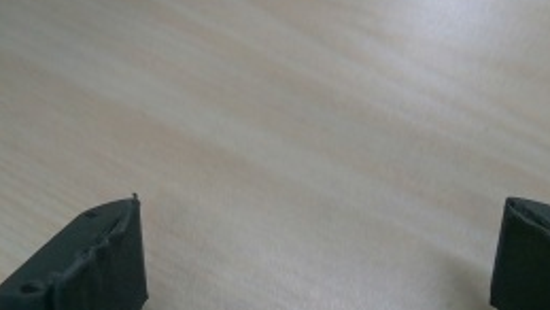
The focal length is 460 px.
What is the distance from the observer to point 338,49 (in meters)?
0.160

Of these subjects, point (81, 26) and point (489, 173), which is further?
point (81, 26)

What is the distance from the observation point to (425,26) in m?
0.163

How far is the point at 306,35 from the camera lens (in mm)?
163

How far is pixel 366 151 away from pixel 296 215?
29 mm

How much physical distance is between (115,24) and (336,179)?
99mm

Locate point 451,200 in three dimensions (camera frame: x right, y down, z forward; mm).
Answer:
(49, 13, 128)

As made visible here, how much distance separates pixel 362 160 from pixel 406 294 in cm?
4.0

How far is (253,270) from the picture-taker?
0.119m

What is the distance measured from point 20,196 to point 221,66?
0.240 ft

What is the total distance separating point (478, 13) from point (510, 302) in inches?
4.49

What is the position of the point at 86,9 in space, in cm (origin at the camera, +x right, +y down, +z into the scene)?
(-6.9, -5.3, 17.3)

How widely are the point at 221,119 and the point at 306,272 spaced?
0.177ft

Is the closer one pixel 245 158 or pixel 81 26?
pixel 245 158

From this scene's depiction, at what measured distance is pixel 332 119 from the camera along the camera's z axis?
144 millimetres

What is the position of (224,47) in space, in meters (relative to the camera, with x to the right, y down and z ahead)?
(-0.017, -0.036, 0.161)

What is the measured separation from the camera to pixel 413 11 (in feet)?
0.547

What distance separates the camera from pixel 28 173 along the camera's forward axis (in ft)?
0.446

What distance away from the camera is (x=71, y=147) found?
0.457ft

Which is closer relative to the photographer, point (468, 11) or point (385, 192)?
point (385, 192)

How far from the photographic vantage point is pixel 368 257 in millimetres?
121
